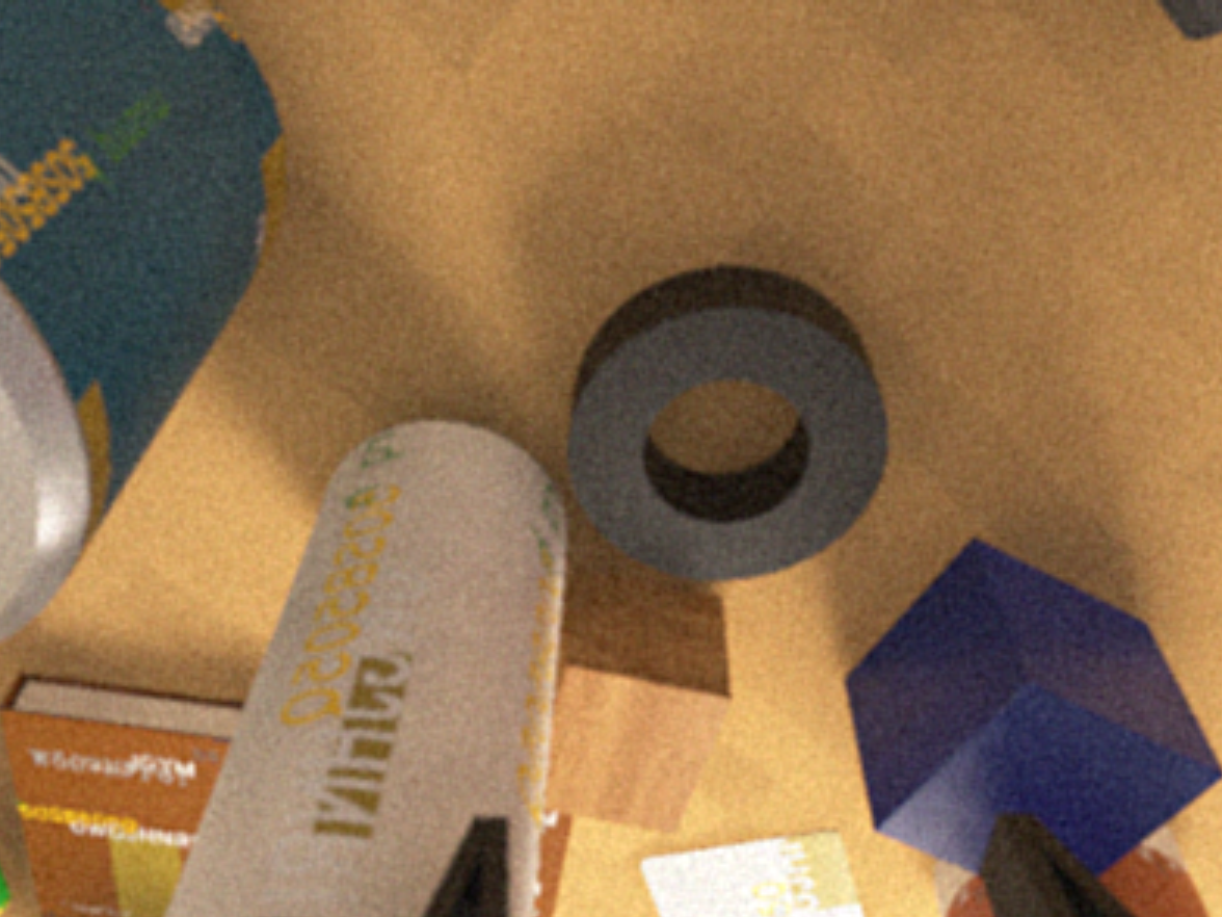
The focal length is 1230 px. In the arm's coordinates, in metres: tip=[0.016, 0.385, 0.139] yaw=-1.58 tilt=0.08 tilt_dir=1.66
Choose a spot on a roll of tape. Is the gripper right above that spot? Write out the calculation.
Roll of tape: pixel (752, 500)
Where the gripper would land: (708, 400)
Gap right in the picture ~ 0.010 m
Gap up in the picture ~ -0.015 m
Picture right, in the arm's axes = (cos(yaw), sin(yaw)) = (cos(-1.58), sin(-1.58)) = (-0.009, -1.000)
Picture up, in the arm's axes = (-sin(yaw), cos(yaw)) = (1.000, -0.009)
Move = gap right * picture right + gap up * picture up = 0.010 * (-0.009, -1.000) + (-0.015) * (1.000, -0.009) = (-0.015, -0.010) m
New position = tip + move = (0.016, 0.385) + (-0.015, -0.010) = (0.001, 0.375) m
Distance to move = sqrt((-0.015)**2 + (-0.010)**2) = 0.018 m
Lined up (within 0.02 m)? 0.018 < 0.02, so yes
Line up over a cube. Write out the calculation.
Cube: pixel (1024, 718)
Where the gripper would land: (708, 400)
Gap right in the picture ~ 0.060 m
Gap up in the picture ~ -0.039 m
Picture right, in the arm's axes = (cos(yaw), sin(yaw)) = (cos(-1.58), sin(-1.58)) = (-0.009, -1.000)
Picture up, in the arm's axes = (-sin(yaw), cos(yaw)) = (1.000, -0.009)
Move = gap right * picture right + gap up * picture up = 0.060 * (-0.009, -1.000) + (-0.039) * (1.000, -0.009) = (-0.040, -0.060) m
New position = tip + move = (0.016, 0.385) + (-0.040, -0.060) = (-0.024, 0.325) m
Distance to move = sqrt((-0.040)**2 + (-0.060)**2) = 0.072 m
Lined up already (within 0.02 m)? 0.072 >= 0.02, so no
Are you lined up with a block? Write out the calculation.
Block: pixel (634, 700)
Where the gripper would land: (708, 400)
Gap right in the picture ~ -0.013 m
Gap up in the picture ~ -0.052 m
Picture right, in the arm's axes = (cos(yaw), sin(yaw)) = (cos(-1.58), sin(-1.58)) = (-0.009, -1.000)
Picture up, in the arm's axes = (-sin(yaw), cos(yaw)) = (1.000, -0.009)
Move = gap right * picture right + gap up * picture up = -0.013 * (-0.009, -1.000) + (-0.052) * (1.000, -0.009) = (-0.052, 0.013) m
New position = tip + move = (0.016, 0.385) + (-0.052, 0.013) = (-0.036, 0.398) m
Distance to move = sqrt((-0.052)**2 + 0.013**2) = 0.054 m
Lined up (within 0.02 m)? 0.054 >= 0.02, so no
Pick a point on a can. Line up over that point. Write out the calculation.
Can: pixel (366, 768)
Where the gripper would land: (708, 400)
Gap right in the picture ~ -0.052 m
Gap up in the picture ~ -0.004 m
Picture right, in the arm's axes = (cos(yaw), sin(yaw)) = (cos(-1.58), sin(-1.58)) = (-0.009, -1.000)
Picture up, in the arm's axes = (-sin(yaw), cos(yaw)) = (1.000, -0.009)
Move = gap right * picture right + gap up * picture up = -0.052 * (-0.009, -1.000) + (-0.004) * (1.000, -0.009) = (-0.004, 0.052) m
New position = tip + move = (0.016, 0.385) + (-0.004, 0.052) = (0.012, 0.437) m
Distance to move = sqrt((-0.004)**2 + 0.052**2) = 0.052 m
Lined up already (within 0.02 m)? 0.052 >= 0.02, so no
